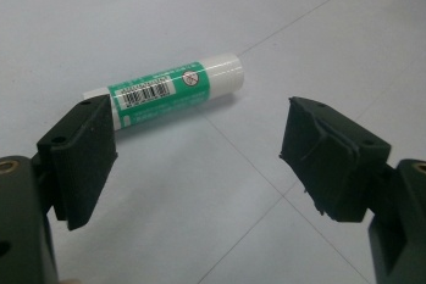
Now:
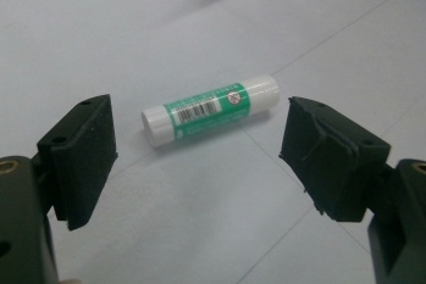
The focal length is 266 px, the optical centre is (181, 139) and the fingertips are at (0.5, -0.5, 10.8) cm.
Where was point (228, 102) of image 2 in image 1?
[184, 84]
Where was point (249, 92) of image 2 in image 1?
[209, 72]
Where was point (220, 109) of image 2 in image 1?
[174, 91]
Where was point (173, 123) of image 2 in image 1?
[118, 108]
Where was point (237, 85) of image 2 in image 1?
[195, 65]
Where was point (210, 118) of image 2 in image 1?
[162, 102]
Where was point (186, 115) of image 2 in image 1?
[133, 98]
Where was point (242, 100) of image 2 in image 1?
[200, 81]
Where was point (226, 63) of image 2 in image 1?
[188, 42]
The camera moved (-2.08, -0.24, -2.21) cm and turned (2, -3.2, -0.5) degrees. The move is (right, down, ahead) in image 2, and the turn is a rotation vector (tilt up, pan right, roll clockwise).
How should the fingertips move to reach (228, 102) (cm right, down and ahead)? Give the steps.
Same point in image 1: (184, 84)
Lens distortion: small
Corrected for the turn = (184, 84) rotated by (-2, 3.2, 0.5) degrees = (199, 94)
Parallax in x = 199 - 228 = -29 px
Pixels from centre = 199 - 181 = 18 px
Depth = (focal length · move right - pixels from centre · move ahead) / parallax = (266 · (-2.08) - 18 · (-2.21)) / (-29) = (-553.28 - (-39.78)) / (-29) = -513.5 / (-29) = 17.7 cm
Right of the camera = (x - centre x) · depth / focal length = (228 - 181) · 17.7 / 266 = 3.1 cm
Down from the camera = (y - centre y) · depth / focal length = (102 - 139) · 17.7 / 266 = -2.5 cm
Offset = (right, down, depth) - fingertips = (3.1, -2.5, 17.7) - (0.5, -0.5, 10.8) = (2.6, -2.0, 6.9) cm
Between the fingers? no
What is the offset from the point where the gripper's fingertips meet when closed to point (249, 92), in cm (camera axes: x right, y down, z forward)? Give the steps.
Same point in image 1: (209, 72)
Lens distortion: small
Corrected for the turn = (209, 72) rotated by (-2, 3.2, 0.5) degrees = (224, 82)
Parallax in x = 224 - 249 = -25 px
Pixels from centre = 224 - 181 = 43 px
Depth = (focal length · move right - pixels from centre · move ahead) / parallax = (266 · (-2.08) - 43 · (-2.21)) / (-25) = (-553.28 - (-95.03)) / (-25) = -458.25 / (-25) = 18.3 cm
Right of the camera = (x - centre x) · depth / focal length = (249 - 181) · 18.3 / 266 = 4.7 cm
Down from the camera = (y - centre y) · depth / focal length = (92 - 139) · 18.3 / 266 = -3.2 cm
Offset = (right, down, depth) - fingertips = (4.7, -3.2, 18.3) - (0.5, -0.5, 10.8) = (4.2, -2.7, 7.5) cm
Between the fingers? no
